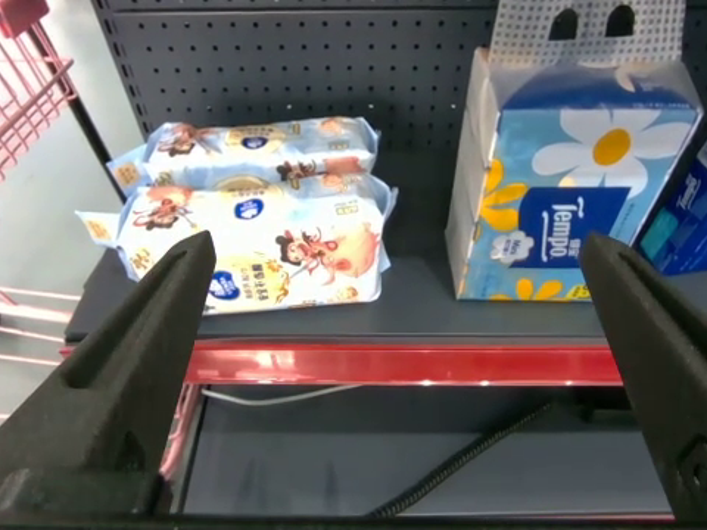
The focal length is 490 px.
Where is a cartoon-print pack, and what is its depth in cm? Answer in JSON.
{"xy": [295, 234], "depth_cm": 38.2}
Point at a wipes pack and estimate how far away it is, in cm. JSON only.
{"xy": [584, 108], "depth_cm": 31.6}
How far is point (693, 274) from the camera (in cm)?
48.9
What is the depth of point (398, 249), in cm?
50.6
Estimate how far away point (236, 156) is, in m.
0.448
